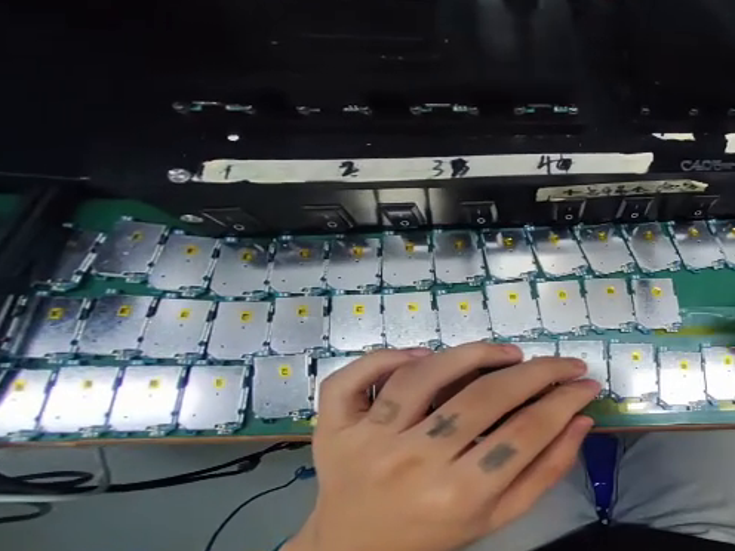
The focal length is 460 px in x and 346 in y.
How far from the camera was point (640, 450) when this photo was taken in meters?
0.386

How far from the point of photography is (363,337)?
22.2 cm

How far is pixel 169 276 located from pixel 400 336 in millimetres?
103

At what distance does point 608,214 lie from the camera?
21.5 centimetres

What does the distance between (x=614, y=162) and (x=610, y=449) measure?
1.562ft

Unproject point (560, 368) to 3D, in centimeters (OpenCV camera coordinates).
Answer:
(6.9, 4.8, 17.1)

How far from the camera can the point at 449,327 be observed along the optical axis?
0.698ft

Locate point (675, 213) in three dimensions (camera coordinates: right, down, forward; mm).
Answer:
(146, -48, 207)

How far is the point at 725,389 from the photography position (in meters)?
0.162

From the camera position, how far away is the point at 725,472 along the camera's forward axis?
31.6 cm

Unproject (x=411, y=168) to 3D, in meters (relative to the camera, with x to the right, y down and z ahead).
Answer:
(0.017, -0.053, 0.196)

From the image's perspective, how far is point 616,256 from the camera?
0.206m

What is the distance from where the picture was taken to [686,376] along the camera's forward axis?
17.0cm

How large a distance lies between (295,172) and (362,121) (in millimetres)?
35

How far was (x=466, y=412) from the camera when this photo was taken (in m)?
0.159
